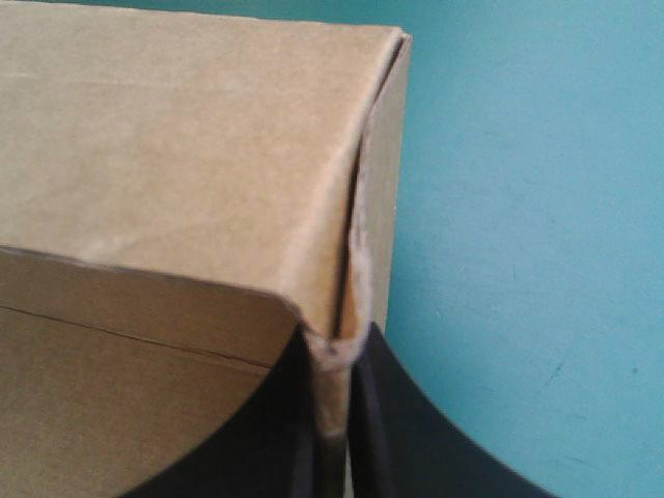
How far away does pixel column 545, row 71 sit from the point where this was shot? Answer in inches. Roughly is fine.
12 in
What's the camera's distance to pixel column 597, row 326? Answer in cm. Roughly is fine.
28 cm
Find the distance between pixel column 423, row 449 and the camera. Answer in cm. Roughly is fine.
7 cm
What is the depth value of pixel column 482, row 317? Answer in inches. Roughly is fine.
11 in
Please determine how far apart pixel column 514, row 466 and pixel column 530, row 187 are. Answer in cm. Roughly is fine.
15 cm
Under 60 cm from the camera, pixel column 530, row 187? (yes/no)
Yes
